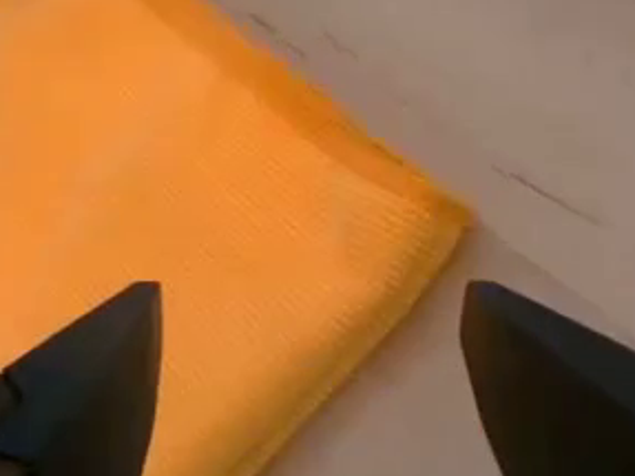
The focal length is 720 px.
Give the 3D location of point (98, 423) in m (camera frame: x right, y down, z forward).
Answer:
(-0.023, 0.019, 0.075)

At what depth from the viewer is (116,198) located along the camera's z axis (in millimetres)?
195

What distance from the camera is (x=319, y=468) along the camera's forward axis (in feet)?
0.53

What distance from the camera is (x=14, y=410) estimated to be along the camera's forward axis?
65mm

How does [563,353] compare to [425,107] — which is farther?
[425,107]

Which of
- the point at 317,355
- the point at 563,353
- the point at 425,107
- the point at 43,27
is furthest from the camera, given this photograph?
the point at 43,27

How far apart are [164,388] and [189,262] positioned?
0.03 meters

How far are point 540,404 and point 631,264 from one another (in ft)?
0.26

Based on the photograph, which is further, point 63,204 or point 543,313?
point 63,204

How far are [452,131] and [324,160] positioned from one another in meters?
0.03

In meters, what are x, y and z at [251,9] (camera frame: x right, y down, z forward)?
(-0.021, -0.071, 0.218)

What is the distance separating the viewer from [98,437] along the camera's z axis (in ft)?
0.25

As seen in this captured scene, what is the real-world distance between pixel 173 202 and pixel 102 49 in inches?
2.55

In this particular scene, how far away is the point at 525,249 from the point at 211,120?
0.09m

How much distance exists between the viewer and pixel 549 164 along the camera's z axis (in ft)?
0.55

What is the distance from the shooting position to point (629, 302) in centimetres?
15.2

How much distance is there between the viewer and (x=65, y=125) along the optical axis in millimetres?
211

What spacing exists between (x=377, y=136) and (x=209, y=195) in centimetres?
4.6

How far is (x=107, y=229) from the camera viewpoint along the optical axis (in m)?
0.19

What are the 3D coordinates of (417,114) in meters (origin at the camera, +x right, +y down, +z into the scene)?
(0.025, -0.032, 0.185)

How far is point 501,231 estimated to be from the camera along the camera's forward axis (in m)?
0.17

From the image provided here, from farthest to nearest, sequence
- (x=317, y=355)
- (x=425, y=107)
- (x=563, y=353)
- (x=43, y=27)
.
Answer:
(x=43, y=27), (x=425, y=107), (x=317, y=355), (x=563, y=353)

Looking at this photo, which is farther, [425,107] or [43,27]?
[43,27]
